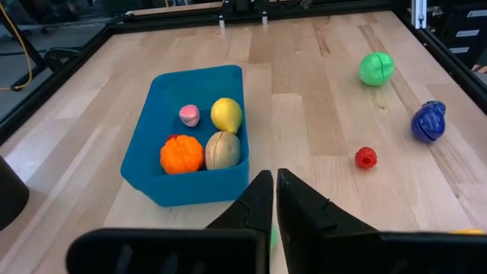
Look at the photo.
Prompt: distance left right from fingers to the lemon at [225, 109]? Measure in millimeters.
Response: I'd say 37mm to the left.

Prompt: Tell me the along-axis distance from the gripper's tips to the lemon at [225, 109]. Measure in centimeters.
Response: 22.1cm in the pointing direction.

